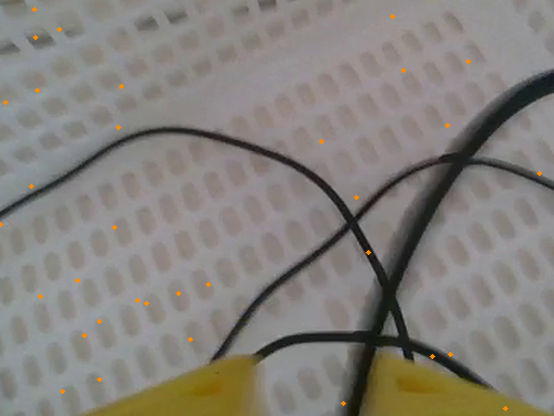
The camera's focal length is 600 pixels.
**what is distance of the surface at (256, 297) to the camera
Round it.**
0.21m

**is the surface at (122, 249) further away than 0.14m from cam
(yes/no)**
yes

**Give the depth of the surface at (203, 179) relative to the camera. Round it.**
0.22m

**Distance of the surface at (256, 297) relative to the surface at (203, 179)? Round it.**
0.05m

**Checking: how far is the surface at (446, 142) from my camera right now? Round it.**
0.22m

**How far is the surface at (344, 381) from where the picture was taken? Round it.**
0.20m

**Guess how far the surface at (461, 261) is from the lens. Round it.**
0.21m

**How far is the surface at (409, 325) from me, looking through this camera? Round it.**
0.20m

